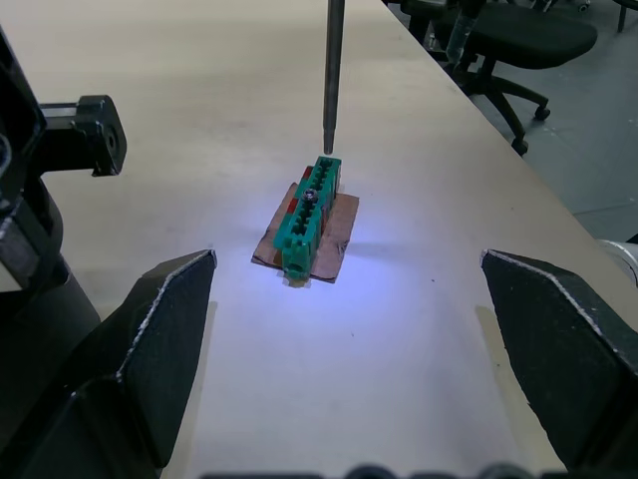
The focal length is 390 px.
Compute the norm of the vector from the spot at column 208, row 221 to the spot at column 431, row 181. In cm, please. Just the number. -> 8.5
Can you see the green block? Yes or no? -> yes
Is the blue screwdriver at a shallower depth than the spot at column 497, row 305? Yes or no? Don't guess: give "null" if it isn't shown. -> null
